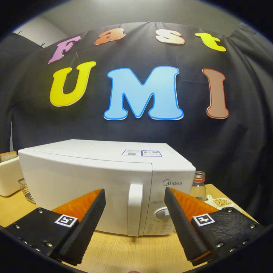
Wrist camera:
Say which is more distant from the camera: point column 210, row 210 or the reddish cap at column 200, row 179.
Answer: The reddish cap at column 200, row 179.
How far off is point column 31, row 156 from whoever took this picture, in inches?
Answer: Approx. 7.3 inches.
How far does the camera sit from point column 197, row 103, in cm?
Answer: Approx. 49.5 centimeters.
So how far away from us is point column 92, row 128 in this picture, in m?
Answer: Approx. 0.564 meters.
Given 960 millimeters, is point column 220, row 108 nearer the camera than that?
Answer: Yes.
